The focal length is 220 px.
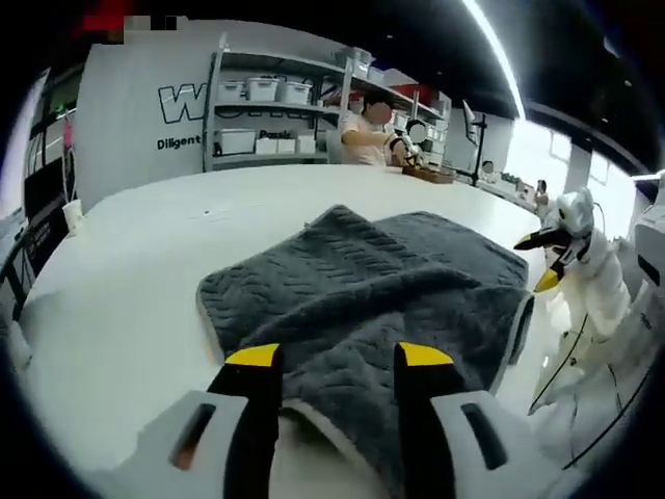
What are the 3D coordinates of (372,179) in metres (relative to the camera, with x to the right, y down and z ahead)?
(0.157, -0.300, 0.917)

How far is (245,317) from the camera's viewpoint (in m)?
0.187

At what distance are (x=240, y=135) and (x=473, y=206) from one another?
86.84 inches

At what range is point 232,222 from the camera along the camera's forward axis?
377 millimetres

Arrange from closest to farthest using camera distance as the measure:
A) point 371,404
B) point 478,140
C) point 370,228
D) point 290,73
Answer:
point 371,404 < point 370,228 < point 478,140 < point 290,73

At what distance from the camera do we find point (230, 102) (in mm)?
1538

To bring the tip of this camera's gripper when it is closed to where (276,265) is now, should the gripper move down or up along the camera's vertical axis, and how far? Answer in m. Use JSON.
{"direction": "up", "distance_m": 0.029}

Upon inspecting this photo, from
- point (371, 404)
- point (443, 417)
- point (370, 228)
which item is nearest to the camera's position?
point (443, 417)

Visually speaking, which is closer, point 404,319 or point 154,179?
point 404,319

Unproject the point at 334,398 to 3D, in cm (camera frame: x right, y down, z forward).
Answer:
(-0.2, 10.7, 13.0)

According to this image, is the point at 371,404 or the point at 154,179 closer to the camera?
the point at 371,404

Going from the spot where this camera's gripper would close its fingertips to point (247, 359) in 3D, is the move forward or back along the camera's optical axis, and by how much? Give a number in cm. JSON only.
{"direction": "back", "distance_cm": 3.9}

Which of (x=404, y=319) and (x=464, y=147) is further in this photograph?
(x=464, y=147)

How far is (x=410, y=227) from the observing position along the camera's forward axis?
0.446 m

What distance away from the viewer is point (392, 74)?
324.0 centimetres

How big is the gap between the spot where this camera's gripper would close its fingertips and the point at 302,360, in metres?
0.057

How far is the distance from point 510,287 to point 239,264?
0.335 metres

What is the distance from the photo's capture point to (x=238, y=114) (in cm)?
210.5

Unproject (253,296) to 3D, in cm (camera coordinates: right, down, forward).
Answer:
(-8.7, 5.0, 21.3)

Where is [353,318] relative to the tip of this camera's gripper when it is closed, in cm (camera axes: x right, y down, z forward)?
(1.9, 1.7, 8.0)

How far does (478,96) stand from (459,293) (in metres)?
5.755

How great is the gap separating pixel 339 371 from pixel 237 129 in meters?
2.413

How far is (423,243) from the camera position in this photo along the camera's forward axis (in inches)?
15.07

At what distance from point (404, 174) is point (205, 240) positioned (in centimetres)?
127.9

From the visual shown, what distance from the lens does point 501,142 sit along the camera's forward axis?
12.559ft

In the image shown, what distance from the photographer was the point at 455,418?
0.045 metres

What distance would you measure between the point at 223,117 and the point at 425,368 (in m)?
2.849
